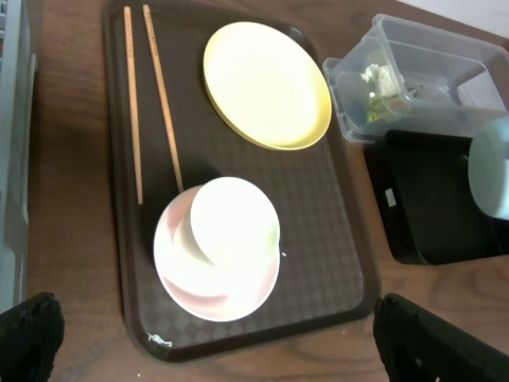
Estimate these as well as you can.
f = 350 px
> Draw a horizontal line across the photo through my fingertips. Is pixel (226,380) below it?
Yes.
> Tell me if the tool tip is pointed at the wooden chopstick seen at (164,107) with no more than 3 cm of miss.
No.
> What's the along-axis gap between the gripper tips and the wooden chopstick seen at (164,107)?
30.9 cm.
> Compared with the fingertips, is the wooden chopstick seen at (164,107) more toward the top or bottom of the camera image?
Top.
